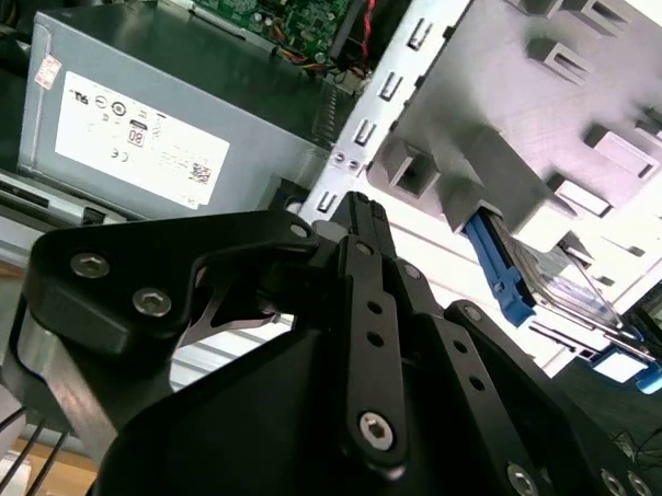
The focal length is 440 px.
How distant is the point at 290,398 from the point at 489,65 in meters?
0.325

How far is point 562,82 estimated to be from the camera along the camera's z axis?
1.079 feet

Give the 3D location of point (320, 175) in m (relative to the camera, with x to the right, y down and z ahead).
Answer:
(-0.005, -0.033, 0.199)

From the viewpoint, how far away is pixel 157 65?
0.192 meters

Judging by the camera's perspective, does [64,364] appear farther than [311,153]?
No

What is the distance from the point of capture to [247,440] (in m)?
0.062

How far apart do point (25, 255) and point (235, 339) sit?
0.756 ft

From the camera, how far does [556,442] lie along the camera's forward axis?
9.0 cm

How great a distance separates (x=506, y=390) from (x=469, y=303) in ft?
0.091

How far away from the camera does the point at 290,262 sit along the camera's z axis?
4.40 inches

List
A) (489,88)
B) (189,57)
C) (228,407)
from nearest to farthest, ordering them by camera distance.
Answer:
(228,407) → (189,57) → (489,88)

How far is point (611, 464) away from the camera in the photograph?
8.3 cm

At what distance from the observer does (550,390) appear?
9.9 cm

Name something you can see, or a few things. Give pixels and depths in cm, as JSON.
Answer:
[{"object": "disk", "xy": [574, 295], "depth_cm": 29.4}]

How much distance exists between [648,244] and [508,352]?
1.313 feet

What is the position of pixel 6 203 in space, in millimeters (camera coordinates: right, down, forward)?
(-165, -23, 217)

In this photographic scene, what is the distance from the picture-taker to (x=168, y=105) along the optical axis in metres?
0.198

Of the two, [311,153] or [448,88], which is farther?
[448,88]
